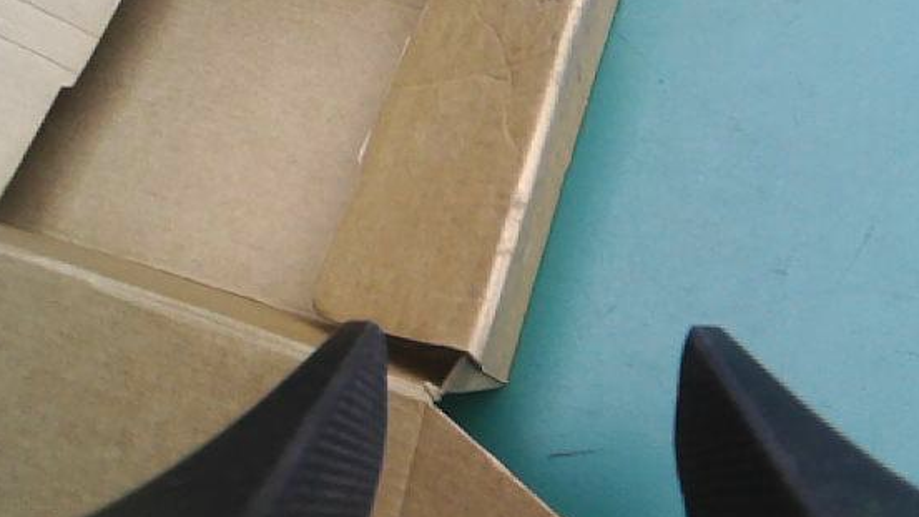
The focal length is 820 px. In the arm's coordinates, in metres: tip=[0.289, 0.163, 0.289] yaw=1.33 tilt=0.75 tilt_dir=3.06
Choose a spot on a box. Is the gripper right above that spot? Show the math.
Box: pixel (314, 130)
Spot straight below the gripper: (596, 450)
Error right in the image ≈ -0.119 m
Error up in the image ≈ 0.129 m
Image right, in the arm's axes = (cos(yaw), sin(yaw)) = (cos(1.33), sin(1.33)) = (0.238, 0.971)
Image up, in the arm's axes = (-sin(yaw), cos(yaw)) = (-0.971, 0.238)
Move = error right · image right + error up · image up = -0.119 · (0.238, 0.971) + 0.129 · (-0.971, 0.238) = (-0.154, -0.085) m
Goal = tip + move = (0.289, 0.163) + (-0.154, -0.085) = (0.135, 0.078) m
Length of the move = √((-0.154)² + (-0.085)²) = 0.176 m
Lined up (within 0.02 m)? 0.176 ≥ 0.02, so no
